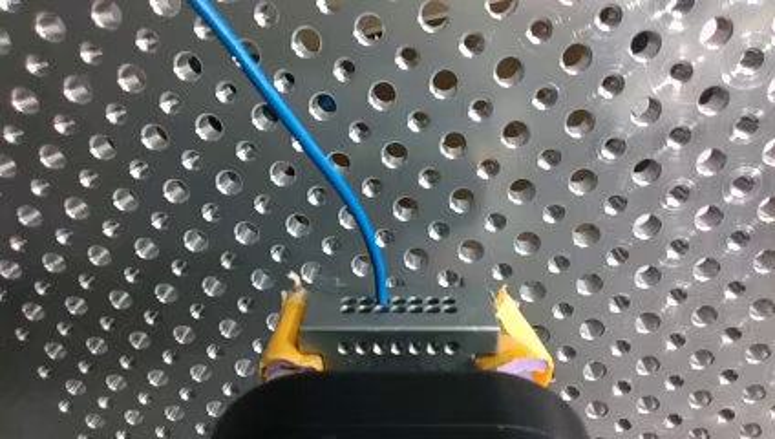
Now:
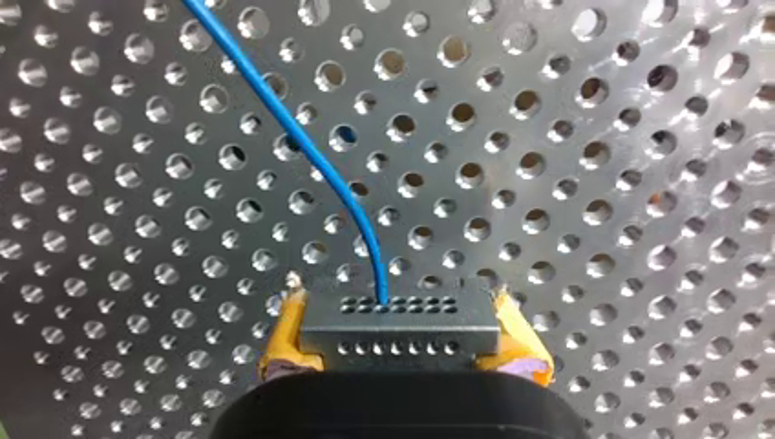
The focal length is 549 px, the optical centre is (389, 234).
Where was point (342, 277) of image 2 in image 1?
[324, 251]
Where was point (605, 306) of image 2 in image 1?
[590, 279]
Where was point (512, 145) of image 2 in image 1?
[495, 114]
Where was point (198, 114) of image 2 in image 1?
[172, 83]
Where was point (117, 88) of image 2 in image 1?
[86, 56]
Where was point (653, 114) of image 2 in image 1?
[637, 81]
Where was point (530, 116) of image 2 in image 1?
[513, 83]
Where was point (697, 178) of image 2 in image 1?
[682, 146]
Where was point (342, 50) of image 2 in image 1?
[318, 14]
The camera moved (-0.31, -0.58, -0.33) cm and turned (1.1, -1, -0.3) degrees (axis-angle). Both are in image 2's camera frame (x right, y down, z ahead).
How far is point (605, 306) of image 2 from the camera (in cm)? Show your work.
In image 1: (590, 279)
Lens distortion: small
With the camera's turn undone = (590, 279) rotated by (-1.1, 1, 0.3) degrees = (601, 291)
Shift in y = 291 - 306 = -15 px
Pixels from centre = 291 - 234 = 57 px
Depth = (focal length · move down - pixels from centre · move ahead) / shift = (549 · (-0.58) - 57 · (-0.33)) / (-15) = (-318.42 - (-18.81)) / (-15) = -299.61 / (-15) = 20.0 cm
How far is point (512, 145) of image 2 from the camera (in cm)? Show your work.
In image 1: (495, 114)
Lens distortion: small
With the camera's turn undone = (495, 114) rotated by (-1.1, 1, 0.3) degrees = (505, 125)
Shift in y = 125 - 145 = -20 px
Pixels from centre = 125 - 234 = -109 px
Depth = (focal length · move down - pixels from centre · move ahead) / shift = (549 · (-0.58) - (-109) · (-0.33)) / (-20) = (-318.42 - 35.97) / (-20) = -354.39 / (-20) = 17.7 cm
